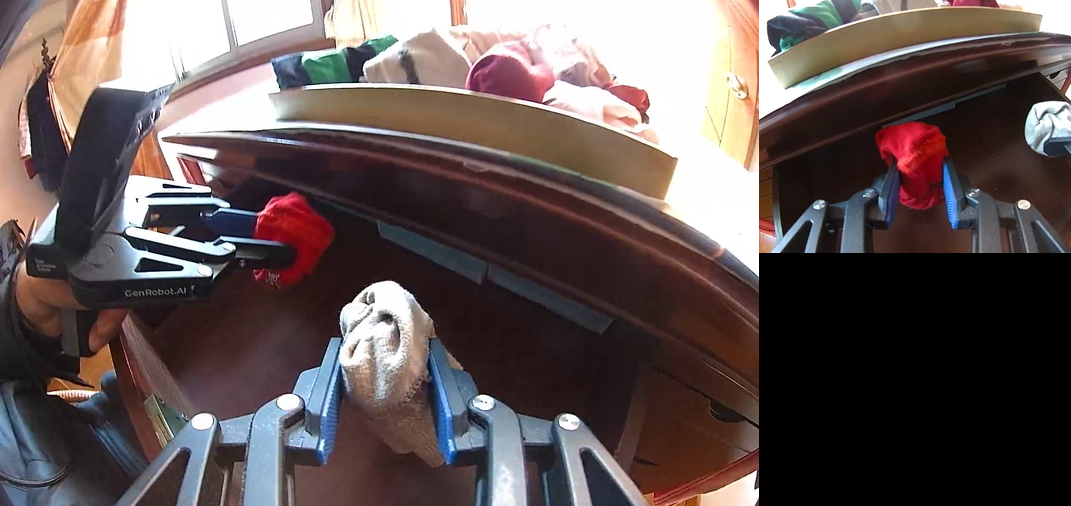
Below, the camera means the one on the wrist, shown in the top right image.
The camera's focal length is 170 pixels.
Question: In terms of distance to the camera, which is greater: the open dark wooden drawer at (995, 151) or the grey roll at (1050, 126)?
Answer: The open dark wooden drawer

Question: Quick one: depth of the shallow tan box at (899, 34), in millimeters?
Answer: 111 mm

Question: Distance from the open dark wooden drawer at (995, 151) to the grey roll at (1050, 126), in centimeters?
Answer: 12.2 cm

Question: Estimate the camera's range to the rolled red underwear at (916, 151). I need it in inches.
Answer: 4.1 in

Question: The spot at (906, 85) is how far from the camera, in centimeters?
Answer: 11.3 cm

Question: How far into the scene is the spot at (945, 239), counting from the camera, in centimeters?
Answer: 15.7 cm

